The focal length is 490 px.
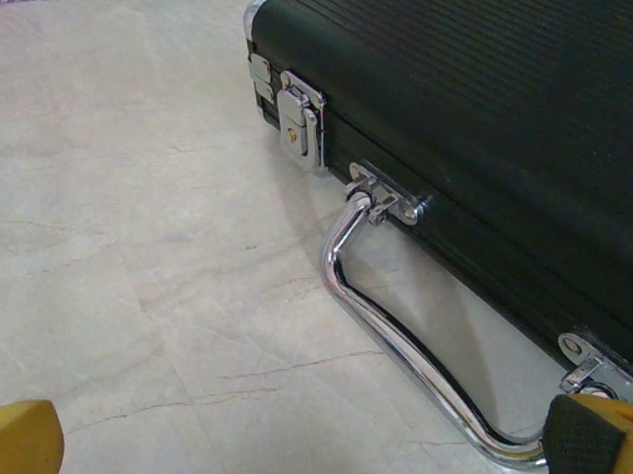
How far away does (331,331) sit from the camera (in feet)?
0.595

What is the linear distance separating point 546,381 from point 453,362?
30 mm

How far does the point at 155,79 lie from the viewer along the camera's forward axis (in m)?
0.295

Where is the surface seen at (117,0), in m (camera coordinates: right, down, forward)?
(-0.152, -0.181, 0.368)

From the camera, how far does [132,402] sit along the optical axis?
16.6 cm

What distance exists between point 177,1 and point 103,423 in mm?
313

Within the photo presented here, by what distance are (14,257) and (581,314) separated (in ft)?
0.717

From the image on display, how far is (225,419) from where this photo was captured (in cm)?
16.1

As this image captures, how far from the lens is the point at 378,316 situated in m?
0.178

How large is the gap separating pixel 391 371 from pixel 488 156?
0.078 meters

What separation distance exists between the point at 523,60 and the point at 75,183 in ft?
0.672

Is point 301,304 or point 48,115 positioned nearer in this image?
point 301,304

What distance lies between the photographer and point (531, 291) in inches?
5.97

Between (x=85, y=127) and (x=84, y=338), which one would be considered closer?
(x=84, y=338)

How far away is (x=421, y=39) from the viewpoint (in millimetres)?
182

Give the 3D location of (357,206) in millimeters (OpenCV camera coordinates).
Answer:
(15, -11, 182)

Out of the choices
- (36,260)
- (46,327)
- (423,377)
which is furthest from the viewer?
(36,260)

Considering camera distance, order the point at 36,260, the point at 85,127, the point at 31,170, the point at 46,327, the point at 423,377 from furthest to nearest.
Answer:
the point at 85,127
the point at 31,170
the point at 36,260
the point at 46,327
the point at 423,377

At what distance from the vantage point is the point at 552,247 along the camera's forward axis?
5.38 inches

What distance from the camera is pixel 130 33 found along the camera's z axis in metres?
0.334

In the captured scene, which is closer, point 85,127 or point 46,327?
point 46,327

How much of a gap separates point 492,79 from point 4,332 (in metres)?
0.202

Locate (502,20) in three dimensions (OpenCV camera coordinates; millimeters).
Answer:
(70, -82, 187)
